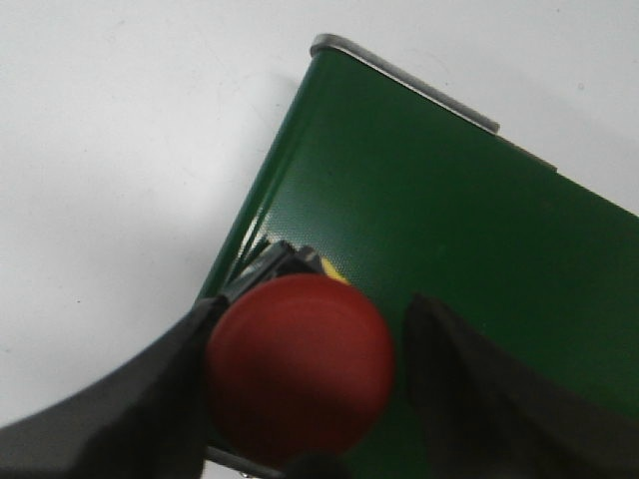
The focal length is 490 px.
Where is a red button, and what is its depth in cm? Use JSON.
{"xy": [301, 364], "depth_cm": 10.0}
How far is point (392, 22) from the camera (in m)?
0.270
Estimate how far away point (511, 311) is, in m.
0.200
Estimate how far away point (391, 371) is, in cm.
10.7
